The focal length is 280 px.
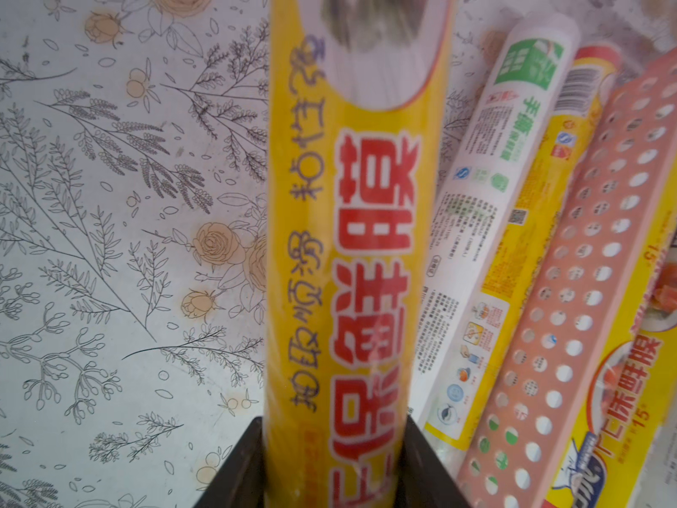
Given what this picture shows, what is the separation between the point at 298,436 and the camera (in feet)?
0.21

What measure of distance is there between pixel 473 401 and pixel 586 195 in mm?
147

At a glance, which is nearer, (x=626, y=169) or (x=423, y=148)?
(x=423, y=148)

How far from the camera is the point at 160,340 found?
179 millimetres

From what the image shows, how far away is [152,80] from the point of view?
18.3cm

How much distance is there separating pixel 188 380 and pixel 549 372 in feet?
0.71

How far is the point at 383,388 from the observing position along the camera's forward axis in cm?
6.5

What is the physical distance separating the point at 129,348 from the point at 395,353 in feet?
0.61

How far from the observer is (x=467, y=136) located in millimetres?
193

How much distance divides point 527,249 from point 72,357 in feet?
0.96

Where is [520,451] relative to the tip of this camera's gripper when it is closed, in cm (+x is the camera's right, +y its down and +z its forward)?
(9.9, 4.7, 5.8)

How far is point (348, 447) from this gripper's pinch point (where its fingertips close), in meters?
0.03

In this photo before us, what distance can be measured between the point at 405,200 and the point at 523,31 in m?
0.22

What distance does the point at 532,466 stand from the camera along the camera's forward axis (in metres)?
0.14

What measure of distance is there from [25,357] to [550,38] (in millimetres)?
377

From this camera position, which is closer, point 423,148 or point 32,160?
point 423,148

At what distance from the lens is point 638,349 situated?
0.21 metres

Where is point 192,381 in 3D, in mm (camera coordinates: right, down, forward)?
(-95, 78, 182)

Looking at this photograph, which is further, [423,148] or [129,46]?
[129,46]

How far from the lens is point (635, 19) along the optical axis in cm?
25.8

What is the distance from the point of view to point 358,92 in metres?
0.06

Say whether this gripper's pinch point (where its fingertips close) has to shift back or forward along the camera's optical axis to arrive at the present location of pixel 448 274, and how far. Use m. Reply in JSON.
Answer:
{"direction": "forward", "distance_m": 0.076}

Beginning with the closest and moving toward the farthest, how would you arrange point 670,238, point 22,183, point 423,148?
point 423,148 → point 22,183 → point 670,238

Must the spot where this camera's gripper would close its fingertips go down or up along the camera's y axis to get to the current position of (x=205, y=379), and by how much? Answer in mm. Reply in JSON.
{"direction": "down", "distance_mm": 25}

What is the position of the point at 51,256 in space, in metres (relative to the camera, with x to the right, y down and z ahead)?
(-0.174, 0.001, 0.169)

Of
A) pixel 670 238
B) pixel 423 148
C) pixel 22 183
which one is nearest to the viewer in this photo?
pixel 423 148

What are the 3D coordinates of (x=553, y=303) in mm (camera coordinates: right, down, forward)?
(132, 29, 175)
